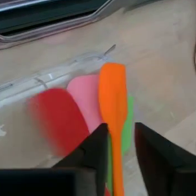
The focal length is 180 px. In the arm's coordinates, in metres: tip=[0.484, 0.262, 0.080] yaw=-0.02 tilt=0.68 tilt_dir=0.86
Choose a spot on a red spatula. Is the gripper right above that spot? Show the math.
Red spatula: pixel (57, 115)
Spot straight below the gripper: (80, 128)
Offset right in the image ≈ -0.021 m
Offset up in the image ≈ 0.011 m
Image right, in the arm's axes = (cos(yaw), sin(yaw)) = (cos(-0.02), sin(-0.02)) = (1.000, -0.020)
Image up, in the arm's axes = (-sin(yaw), cos(yaw)) = (0.020, 1.000)
Move = offset right × image right + offset up × image up = -0.021 × (1.000, -0.020) + 0.011 × (0.020, 1.000) = (-0.021, 0.011) m
Target = tip + move = (0.484, 0.262) + (-0.021, 0.011) = (0.463, 0.273) m
Distance to move = √((-0.021)² + 0.011²) = 0.024 m
Lined up (within 0.02 m)? 0.024 ≥ 0.02, so no
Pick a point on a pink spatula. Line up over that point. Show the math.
Pink spatula: pixel (85, 101)
Spot straight below the gripper: (80, 128)
Offset right in the image ≈ 0.002 m
Offset up in the image ≈ 0.024 m
Image right, in the arm's axes = (cos(yaw), sin(yaw)) = (cos(-0.02), sin(-0.02)) = (1.000, -0.020)
Image up, in the arm's axes = (-sin(yaw), cos(yaw)) = (0.020, 1.000)
Move = offset right × image right + offset up × image up = 0.002 × (1.000, -0.020) + 0.024 × (0.020, 1.000) = (0.002, 0.024) m
Target = tip + move = (0.484, 0.262) + (0.002, 0.024) = (0.486, 0.286) m
Distance to move = √(0.002² + 0.024²) = 0.024 m
Lined up already (within 0.02 m)? 0.024 ≥ 0.02, so no
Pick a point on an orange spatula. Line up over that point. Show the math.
Orange spatula: pixel (113, 106)
Spot straight below the gripper: (80, 128)
Offset right in the image ≈ 0.016 m
Offset up in the image ≈ 0.017 m
Image right, in the arm's axes = (cos(yaw), sin(yaw)) = (cos(-0.02), sin(-0.02)) = (1.000, -0.020)
Image up, in the arm's axes = (-sin(yaw), cos(yaw)) = (0.020, 1.000)
Move = offset right × image right + offset up × image up = 0.016 × (1.000, -0.020) + 0.017 × (0.020, 1.000) = (0.016, 0.017) m
Target = tip + move = (0.484, 0.262) + (0.016, 0.017) = (0.500, 0.279) m
Distance to move = √(0.016² + 0.017²) = 0.023 m
Lined up already (within 0.02 m)? 0.023 ≥ 0.02, so no
